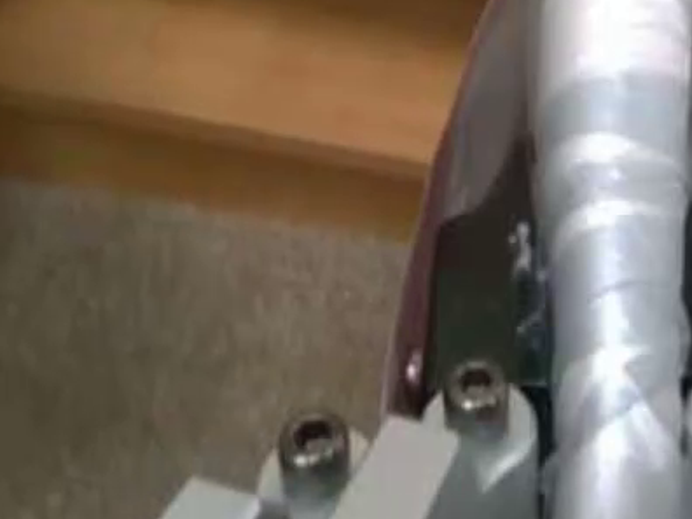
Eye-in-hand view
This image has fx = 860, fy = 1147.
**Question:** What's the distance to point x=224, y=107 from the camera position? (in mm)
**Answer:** roughly 501 mm

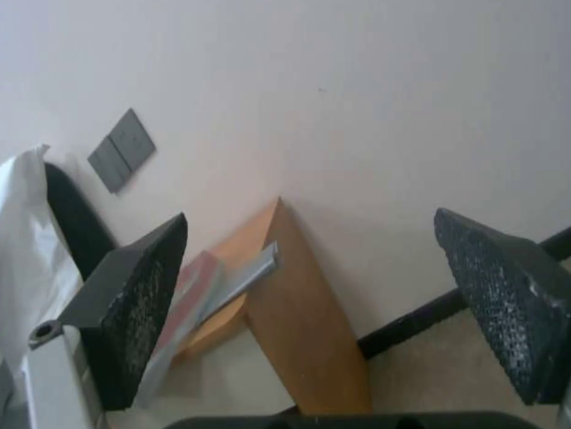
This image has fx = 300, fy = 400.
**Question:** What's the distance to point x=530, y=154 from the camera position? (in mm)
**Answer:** roughly 648 mm

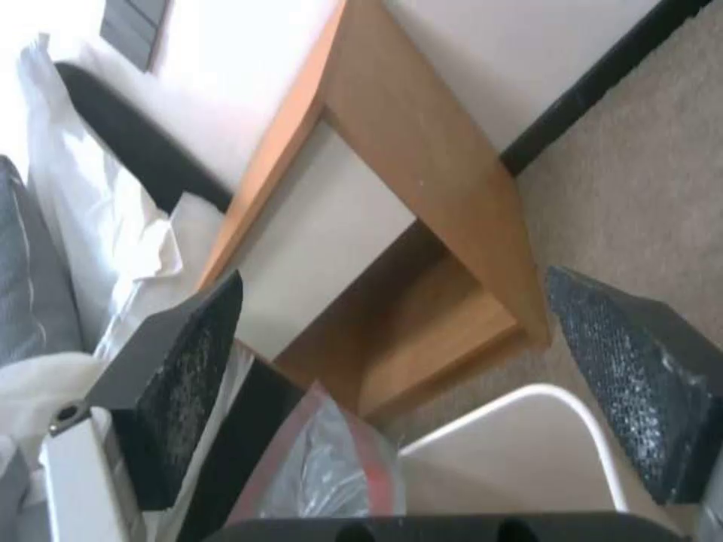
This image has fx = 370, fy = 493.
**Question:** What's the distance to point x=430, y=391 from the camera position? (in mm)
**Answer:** roughly 698 mm

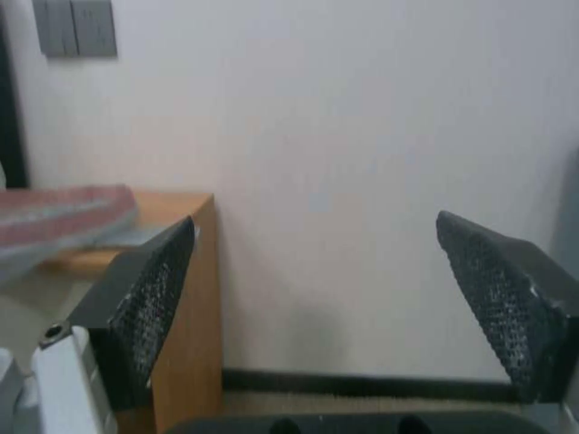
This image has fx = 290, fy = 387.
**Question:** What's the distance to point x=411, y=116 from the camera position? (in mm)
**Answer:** roughly 672 mm

